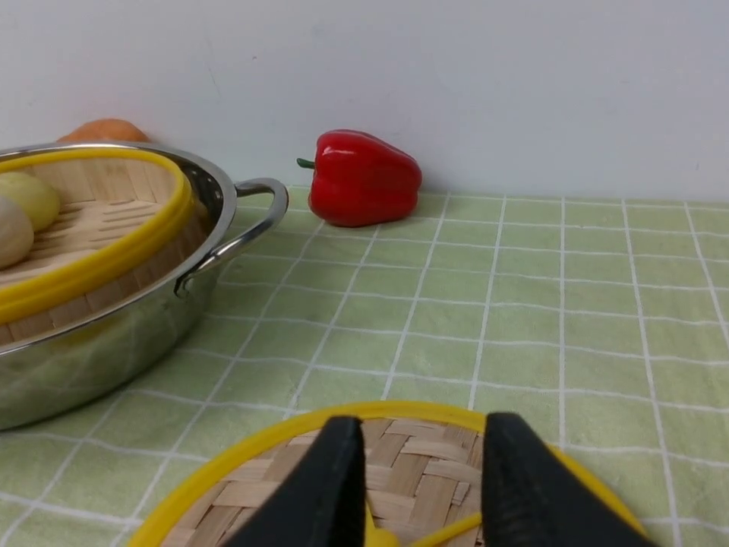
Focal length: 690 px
(1) What's the depth of point [132, 448] in this frame (m)?
Solution: 0.351m
(2) Depth comparison between point [323, 313] and point [607, 385]: which is farther?
Solution: Point [323, 313]
(3) Let me know the depth of point [346, 463]. Answer in m.
Solution: 0.096m
